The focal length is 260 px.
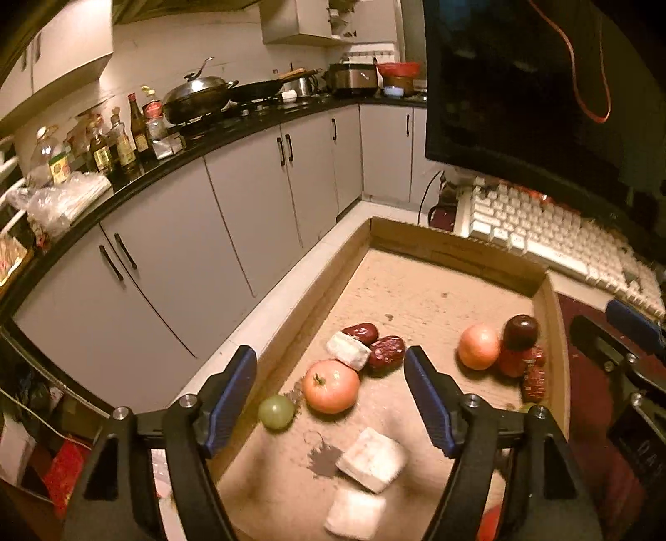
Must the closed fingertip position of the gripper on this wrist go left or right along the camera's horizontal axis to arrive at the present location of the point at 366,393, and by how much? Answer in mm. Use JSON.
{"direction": "right", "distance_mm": 25}

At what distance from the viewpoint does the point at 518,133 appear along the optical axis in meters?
0.247

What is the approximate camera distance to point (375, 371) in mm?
175

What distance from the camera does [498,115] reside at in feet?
0.805

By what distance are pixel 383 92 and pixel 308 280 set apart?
1317mm

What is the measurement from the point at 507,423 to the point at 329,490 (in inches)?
4.49

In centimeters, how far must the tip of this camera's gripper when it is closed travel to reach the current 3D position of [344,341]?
2.9

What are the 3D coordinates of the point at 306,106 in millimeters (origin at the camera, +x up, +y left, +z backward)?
(828, 109, -1005)

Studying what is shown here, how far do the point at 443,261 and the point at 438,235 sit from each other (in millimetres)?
30

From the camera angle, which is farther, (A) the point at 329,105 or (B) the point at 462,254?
(A) the point at 329,105

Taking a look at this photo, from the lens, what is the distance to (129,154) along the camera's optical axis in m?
0.589

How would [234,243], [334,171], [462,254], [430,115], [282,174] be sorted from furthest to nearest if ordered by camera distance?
1. [334,171]
2. [282,174]
3. [234,243]
4. [430,115]
5. [462,254]

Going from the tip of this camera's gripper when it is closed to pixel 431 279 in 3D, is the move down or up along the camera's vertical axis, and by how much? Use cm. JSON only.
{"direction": "up", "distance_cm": 3.6}

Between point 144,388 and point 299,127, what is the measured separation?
4.057 ft

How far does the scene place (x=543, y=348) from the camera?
16.0cm

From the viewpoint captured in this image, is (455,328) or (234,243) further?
(234,243)

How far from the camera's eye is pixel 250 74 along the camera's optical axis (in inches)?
43.59

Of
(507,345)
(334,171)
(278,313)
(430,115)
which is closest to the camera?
(507,345)

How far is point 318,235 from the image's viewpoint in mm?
1450

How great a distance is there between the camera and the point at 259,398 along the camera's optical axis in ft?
0.502

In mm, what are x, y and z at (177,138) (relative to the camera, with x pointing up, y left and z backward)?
(439, 468, -594)

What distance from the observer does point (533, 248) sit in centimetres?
23.4

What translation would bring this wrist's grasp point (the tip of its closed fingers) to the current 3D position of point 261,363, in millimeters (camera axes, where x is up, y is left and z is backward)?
(-17, 43, -22)

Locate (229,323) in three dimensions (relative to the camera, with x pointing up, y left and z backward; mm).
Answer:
(-181, 427, -1027)

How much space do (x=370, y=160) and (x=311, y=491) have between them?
174.9cm

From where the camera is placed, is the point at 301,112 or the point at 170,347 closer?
the point at 170,347

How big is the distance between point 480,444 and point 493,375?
0.462 feet
